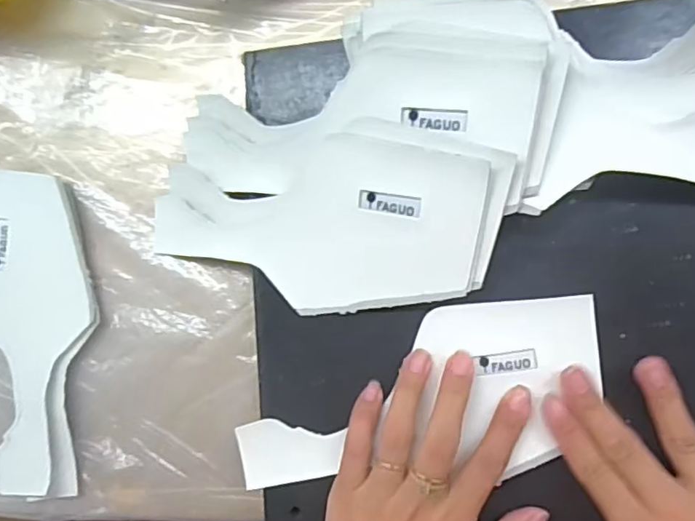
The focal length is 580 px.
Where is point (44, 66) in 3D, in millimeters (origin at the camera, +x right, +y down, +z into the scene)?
(-210, -135, 405)

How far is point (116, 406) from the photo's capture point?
0.387 m

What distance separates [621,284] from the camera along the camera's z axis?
0.315 meters

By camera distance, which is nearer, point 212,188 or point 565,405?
point 565,405

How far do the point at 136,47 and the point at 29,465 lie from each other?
282mm

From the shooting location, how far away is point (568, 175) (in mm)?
299

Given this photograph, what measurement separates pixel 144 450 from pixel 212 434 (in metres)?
0.048

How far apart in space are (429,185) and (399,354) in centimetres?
9.9

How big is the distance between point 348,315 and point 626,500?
0.174 metres

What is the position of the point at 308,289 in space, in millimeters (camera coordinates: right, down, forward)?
(-23, 17, 342)

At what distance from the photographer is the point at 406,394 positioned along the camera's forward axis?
1.051 ft

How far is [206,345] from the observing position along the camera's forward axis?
37.8 cm

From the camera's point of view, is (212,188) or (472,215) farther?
(212,188)

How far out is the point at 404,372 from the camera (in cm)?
32.6

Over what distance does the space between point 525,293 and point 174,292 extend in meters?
0.222

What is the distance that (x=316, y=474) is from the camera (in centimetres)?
34.0

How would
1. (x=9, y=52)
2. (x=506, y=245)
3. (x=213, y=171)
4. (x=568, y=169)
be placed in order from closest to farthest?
1. (x=568, y=169)
2. (x=506, y=245)
3. (x=213, y=171)
4. (x=9, y=52)

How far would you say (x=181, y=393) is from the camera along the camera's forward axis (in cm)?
38.0

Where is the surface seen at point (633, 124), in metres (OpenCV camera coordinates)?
(0.151, -0.072, 0.301)

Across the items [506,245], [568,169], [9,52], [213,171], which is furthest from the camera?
[9,52]

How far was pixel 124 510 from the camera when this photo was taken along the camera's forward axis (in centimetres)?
38.6

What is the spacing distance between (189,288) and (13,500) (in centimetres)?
18.5
